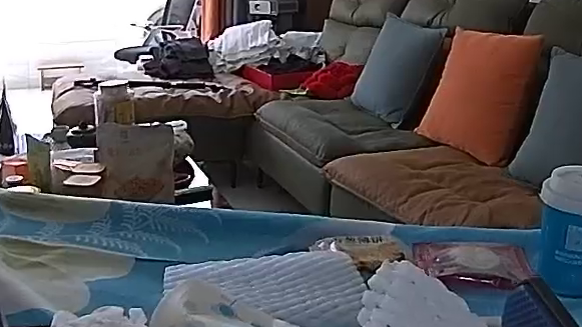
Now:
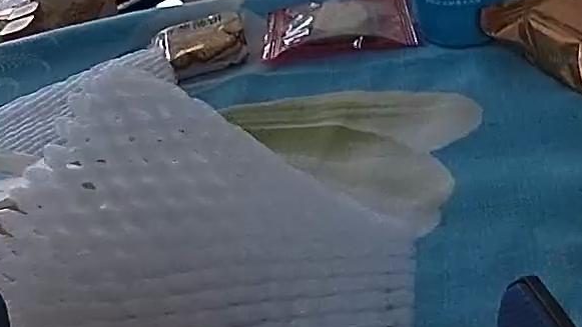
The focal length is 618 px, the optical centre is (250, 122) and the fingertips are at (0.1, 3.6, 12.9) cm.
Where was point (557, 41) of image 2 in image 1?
out of view
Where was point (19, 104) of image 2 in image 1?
[214, 267]
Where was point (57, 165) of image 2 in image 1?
[378, 325]
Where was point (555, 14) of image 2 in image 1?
out of view
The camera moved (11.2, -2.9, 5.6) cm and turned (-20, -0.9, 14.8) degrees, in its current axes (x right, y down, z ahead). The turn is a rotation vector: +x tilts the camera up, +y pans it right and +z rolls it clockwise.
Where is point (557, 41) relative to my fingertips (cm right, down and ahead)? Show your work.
In image 1: out of view, so can't triangulate
Depth ≈ 24.5 cm
Right of the camera ≈ 13.4 cm
Down from the camera ≈ -3.5 cm
From the fingertips = (right, down, depth) - fingertips = (13.4, -3.5, 24.5) - (0.1, 3.6, 12.9) = (13.3, -7.1, 11.6) cm
If I closed now, would that point be between the fingertips? no
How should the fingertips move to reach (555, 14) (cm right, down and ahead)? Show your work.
In image 1: out of view, so can't triangulate
Depth ≈ 26.0 cm
Right of the camera ≈ 14.2 cm
Down from the camera ≈ -5.0 cm
From the fingertips = (right, down, depth) - fingertips = (14.2, -5.0, 26.0) - (0.1, 3.6, 12.9) = (14.1, -8.6, 13.1) cm
If I closed now, would that point be between the fingertips? no
